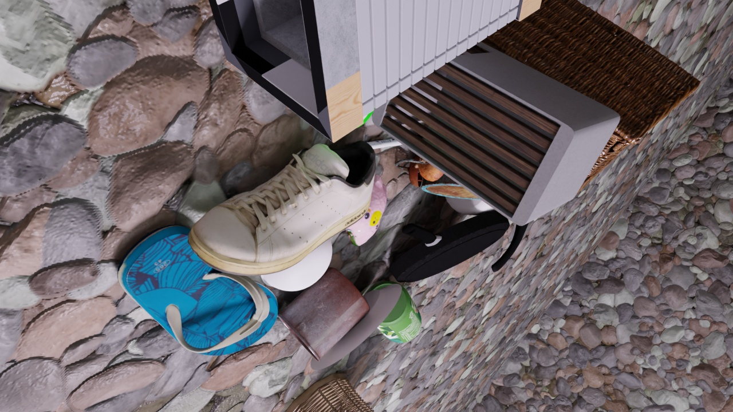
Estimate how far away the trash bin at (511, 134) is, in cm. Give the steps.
Edge pixels: (418, 81), (577, 194)
Physical size across the view ~ 22.1 cm
Size in the image = sqrt((577 - 418)**2 + (194 - 81)**2) = 195 px
Focal length ~ 530 px
Distance = focal length * physical size / size in the image = 530 * 22.1 / 195 = 60.1 cm
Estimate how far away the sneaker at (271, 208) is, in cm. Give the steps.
Edge pixels: (207, 264), (375, 154)
Physical size across the view ~ 21.2 cm
Size in the image = sqrt((375 - 207)**2 + (264 - 154)**2) = 201 px
Distance = focal length * physical size / size in the image = 530 * 21.2 / 201 = 55.9 cm
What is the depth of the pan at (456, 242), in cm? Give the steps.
Edge pixels: (390, 272), (507, 220)
Physical size across the view ~ 21.1 cm
Size in the image = sqrt((507 - 390)**2 + (272 - 220)**2) = 128 px
Distance = focal length * physical size / size in the image = 530 * 21.1 / 128 = 87.4 cm
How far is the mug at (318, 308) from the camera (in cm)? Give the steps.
Edge pixels: (296, 338), (354, 285)
Physical size across the view ~ 11.5 cm
Size in the image = sqrt((354 - 296)**2 + (338 - 285)**2) = 79 px
Distance = focal length * physical size / size in the image = 530 * 11.5 / 79 = 77.2 cm
